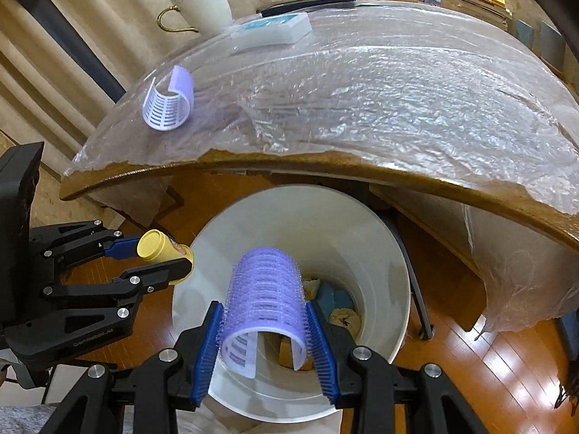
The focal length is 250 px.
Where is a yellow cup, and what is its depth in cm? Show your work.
Location: (156, 247)
Endpoints: (165, 234), (165, 261)
Apparent size = 261 - 234 = 27 px
Real size ≈ 1.9 cm
Depth = focal length · real size / apparent size = 250 · 1.9 / 27 = 17.6 cm
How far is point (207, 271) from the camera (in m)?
0.321
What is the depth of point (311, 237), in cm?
34.8
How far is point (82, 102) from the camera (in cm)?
81.5
